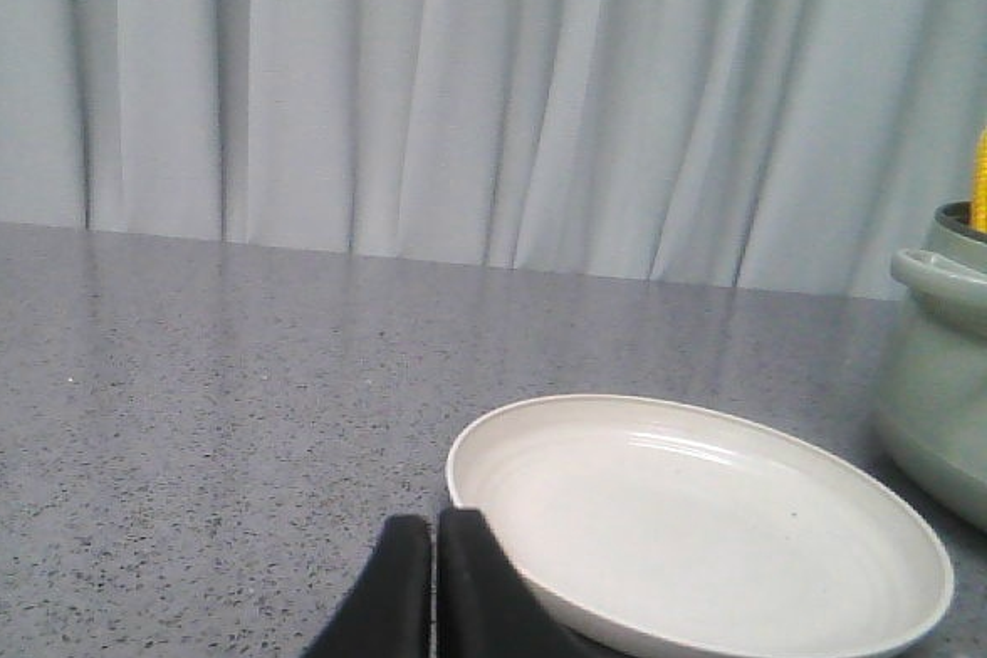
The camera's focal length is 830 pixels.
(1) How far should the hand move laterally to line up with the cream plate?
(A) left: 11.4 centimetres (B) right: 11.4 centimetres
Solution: B
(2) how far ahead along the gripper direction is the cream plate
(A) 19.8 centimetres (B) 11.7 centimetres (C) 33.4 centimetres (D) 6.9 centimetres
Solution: A
